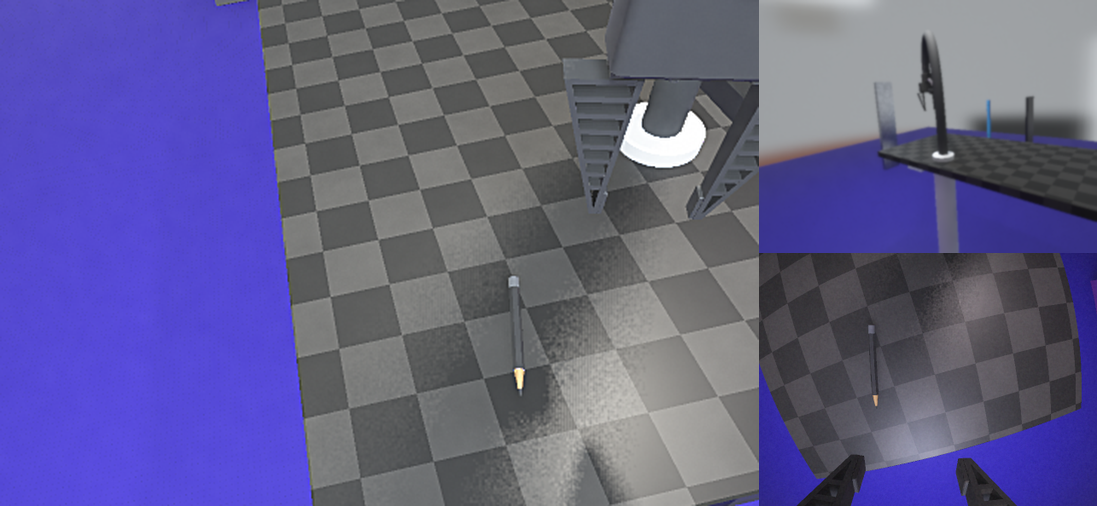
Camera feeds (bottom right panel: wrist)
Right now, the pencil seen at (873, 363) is 18.5cm from the gripper tips.
